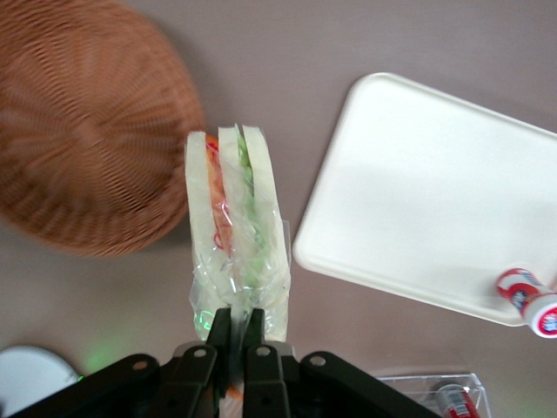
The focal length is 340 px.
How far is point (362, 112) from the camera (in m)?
0.400
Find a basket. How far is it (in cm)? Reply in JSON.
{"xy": [78, 131], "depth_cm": 40.5}
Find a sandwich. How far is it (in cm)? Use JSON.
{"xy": [237, 252], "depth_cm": 17.9}
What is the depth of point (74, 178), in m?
0.427
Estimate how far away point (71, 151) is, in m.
0.414
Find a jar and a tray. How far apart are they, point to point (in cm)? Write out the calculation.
Jar: pixel (529, 300), depth ≈ 43.1 cm
Tray: pixel (418, 200), depth ≈ 44.2 cm
Difference across the image ≈ 19.0 cm
Depth difference = 44.2 - 43.1 = 1.1 cm
Total distance = sqrt(difference across the image^2 + depth difference^2) = sqrt(19.0^2 + 1.1^2) = 19.0 cm
